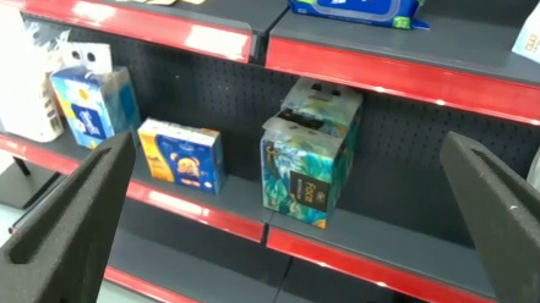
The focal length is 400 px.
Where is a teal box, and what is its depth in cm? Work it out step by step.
Pixel: (96, 95)
Endpoints: (67, 114), (134, 97)
Apparent size = √((134 − 67)² + (114 − 97)²) = 69 px
Actual size ≈ 14.2 cm
Depth = focal length × actual size / apparent size = 400 × 14.2 / 69 = 82.3 cm
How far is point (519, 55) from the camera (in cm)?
46.3
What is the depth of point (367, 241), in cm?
73.9
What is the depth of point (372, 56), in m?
0.467
